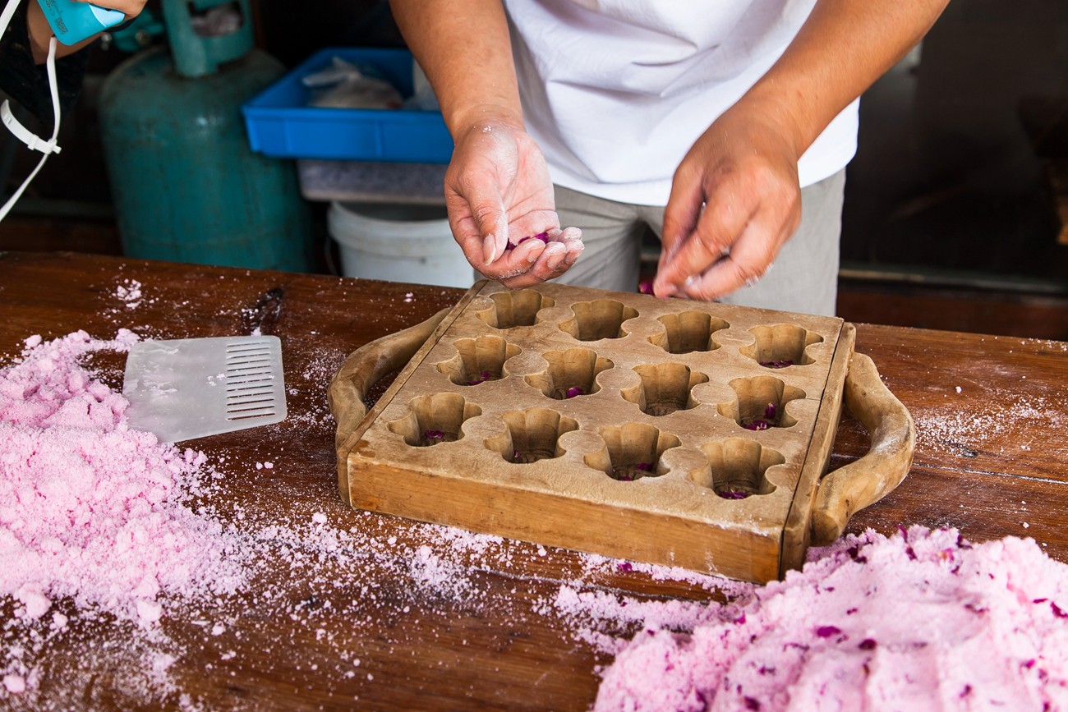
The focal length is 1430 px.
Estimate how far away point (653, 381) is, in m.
1.25
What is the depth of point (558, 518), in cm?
112.7
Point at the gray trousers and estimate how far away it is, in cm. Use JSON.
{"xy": [776, 287], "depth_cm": 147.1}
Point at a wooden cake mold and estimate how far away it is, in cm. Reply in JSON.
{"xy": [619, 426], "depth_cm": 117.3}
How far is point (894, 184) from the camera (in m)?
2.23
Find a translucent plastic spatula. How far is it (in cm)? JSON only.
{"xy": [204, 385], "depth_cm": 129.1}
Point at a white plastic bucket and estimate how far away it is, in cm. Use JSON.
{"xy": [398, 244], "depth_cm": 198.6}
